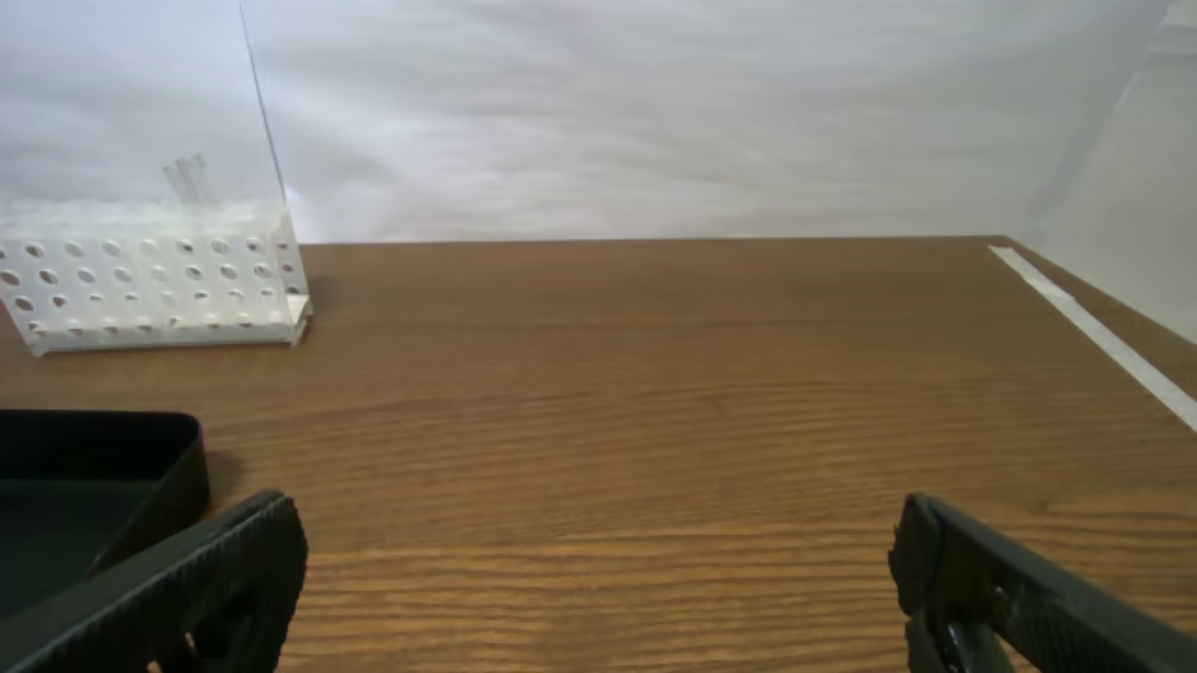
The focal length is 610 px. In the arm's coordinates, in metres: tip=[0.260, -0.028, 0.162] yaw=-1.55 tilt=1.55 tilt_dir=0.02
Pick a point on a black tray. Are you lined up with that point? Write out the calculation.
Black tray: at (101, 468)
Where the gripper would land if lowered straight down: below the picture
Gap right in the picture ≈ -0.262 m
Gap up in the picture ≈ 0.172 m
Picture right, in the arm's axes = (cos(yaw), sin(yaw)) = (cos(-1.55), sin(-1.55)) = (0.021, -1.000)
Picture up, in the arm's axes = (-sin(yaw), cos(yaw)) = (1.000, 0.021)
Move = gap right × picture right + gap up × picture up = -0.262 × (0.021, -1.000) + 0.172 × (1.000, 0.021) = (0.166, 0.266) m
Target = tip + move = (0.260, -0.028) + (0.166, 0.266) = (0.426, 0.238) m
Length of the move = √(0.166² + 0.266²) = 0.314 m
Lined up (within 0.02 m)? 0.314 ≥ 0.02, so no
